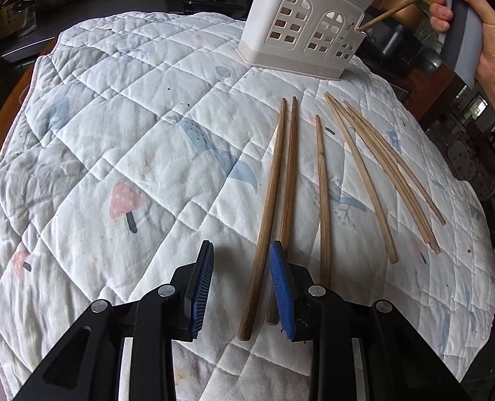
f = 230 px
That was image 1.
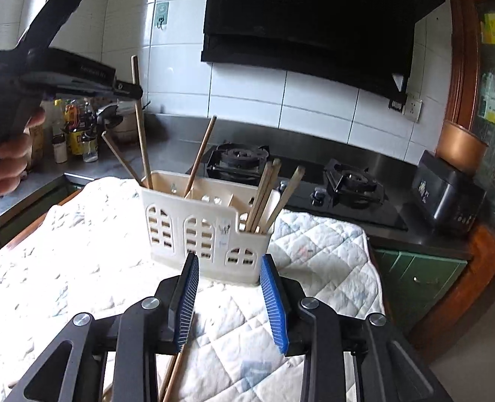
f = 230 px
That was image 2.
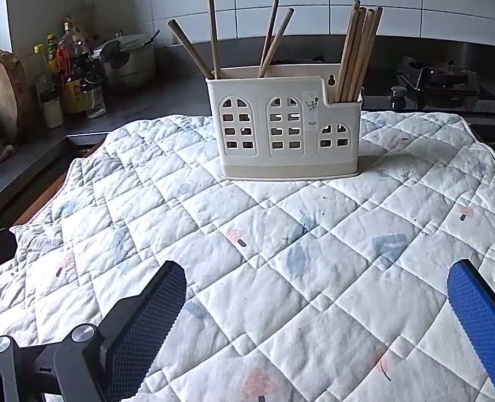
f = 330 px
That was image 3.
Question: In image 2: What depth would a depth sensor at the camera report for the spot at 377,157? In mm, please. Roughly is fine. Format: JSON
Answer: {"result_mm": 963}

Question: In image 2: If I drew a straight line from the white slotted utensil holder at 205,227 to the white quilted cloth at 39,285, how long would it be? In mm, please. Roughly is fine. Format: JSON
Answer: {"result_mm": 309}

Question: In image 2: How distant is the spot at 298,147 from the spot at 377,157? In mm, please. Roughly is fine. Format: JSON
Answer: {"result_mm": 392}

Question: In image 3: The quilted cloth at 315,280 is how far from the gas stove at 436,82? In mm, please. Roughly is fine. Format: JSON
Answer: {"result_mm": 761}

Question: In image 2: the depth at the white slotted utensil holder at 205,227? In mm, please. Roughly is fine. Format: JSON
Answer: {"result_mm": 302}

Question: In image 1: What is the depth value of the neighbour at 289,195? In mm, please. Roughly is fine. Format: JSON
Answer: {"result_mm": 170}

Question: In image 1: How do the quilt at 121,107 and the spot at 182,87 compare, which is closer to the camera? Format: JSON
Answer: {"result": "quilt at 121,107"}

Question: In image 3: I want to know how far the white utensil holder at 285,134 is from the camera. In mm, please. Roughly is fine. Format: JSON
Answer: {"result_mm": 414}

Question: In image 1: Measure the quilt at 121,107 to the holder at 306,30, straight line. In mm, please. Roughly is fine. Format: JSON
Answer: {"result_mm": 251}

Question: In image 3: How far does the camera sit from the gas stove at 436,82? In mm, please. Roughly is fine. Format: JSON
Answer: {"result_mm": 766}

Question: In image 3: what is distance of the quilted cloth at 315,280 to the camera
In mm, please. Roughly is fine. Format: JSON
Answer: {"result_mm": 300}

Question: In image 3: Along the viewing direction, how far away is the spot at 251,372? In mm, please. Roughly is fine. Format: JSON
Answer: {"result_mm": 231}

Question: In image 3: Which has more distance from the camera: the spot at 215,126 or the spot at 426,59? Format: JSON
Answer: {"result": "spot at 426,59"}

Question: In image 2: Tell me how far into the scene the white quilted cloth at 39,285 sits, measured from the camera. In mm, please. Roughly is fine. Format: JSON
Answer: {"result_mm": 248}

